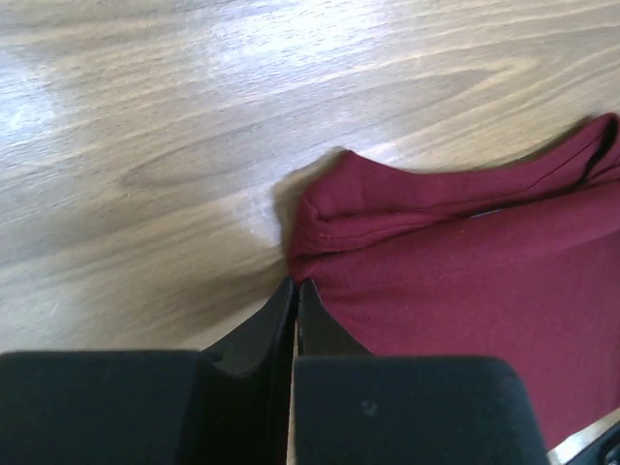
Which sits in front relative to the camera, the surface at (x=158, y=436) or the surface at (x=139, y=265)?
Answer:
surface at (x=158, y=436)
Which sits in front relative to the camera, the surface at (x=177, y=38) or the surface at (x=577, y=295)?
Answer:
surface at (x=177, y=38)
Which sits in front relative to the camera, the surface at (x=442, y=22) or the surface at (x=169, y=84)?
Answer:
surface at (x=169, y=84)
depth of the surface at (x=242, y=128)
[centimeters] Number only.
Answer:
12.8
